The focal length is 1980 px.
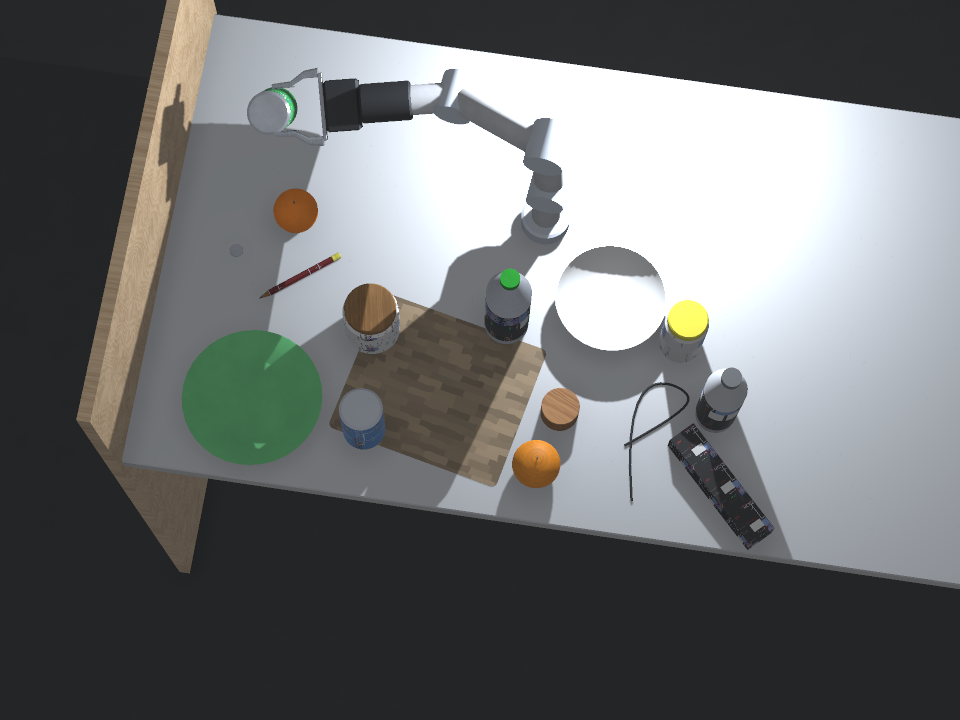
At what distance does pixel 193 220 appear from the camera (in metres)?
3.190

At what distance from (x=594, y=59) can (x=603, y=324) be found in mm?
1221

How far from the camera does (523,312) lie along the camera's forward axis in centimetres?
301.1

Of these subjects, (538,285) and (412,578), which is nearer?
(538,285)

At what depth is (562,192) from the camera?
302.7 centimetres

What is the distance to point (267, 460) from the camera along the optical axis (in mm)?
3057

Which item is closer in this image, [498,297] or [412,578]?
[498,297]

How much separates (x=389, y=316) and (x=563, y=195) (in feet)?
1.063

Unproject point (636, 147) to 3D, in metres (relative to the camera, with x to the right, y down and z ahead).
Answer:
(0.256, -0.347, 3.238)

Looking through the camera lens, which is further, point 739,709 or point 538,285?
point 739,709

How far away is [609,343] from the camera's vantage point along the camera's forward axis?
3118mm

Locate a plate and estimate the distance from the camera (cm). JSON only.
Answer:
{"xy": [251, 397], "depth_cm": 310.0}

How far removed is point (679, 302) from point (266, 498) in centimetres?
120.8

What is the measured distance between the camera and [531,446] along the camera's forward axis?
9.913 feet

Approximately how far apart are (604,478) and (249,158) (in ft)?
2.554

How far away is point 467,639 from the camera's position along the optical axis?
12.621 ft

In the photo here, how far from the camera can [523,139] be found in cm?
291.5

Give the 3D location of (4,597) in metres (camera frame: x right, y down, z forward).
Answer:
(-0.925, 0.462, 3.859)
